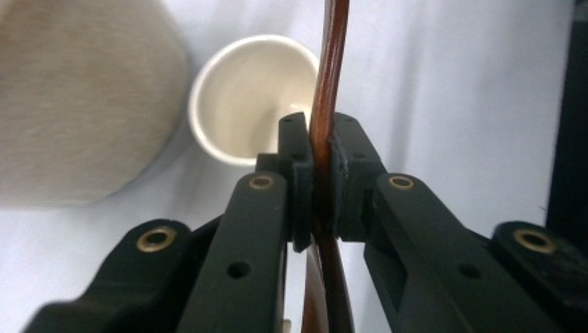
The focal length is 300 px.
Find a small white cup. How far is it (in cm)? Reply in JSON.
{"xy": [253, 97], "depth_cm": 17.4}
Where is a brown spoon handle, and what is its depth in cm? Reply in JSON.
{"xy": [326, 83], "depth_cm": 9.9}
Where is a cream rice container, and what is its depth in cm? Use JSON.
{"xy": [76, 104], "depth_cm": 13.3}
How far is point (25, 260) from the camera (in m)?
0.224
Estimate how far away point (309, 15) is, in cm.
21.8
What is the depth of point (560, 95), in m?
0.168
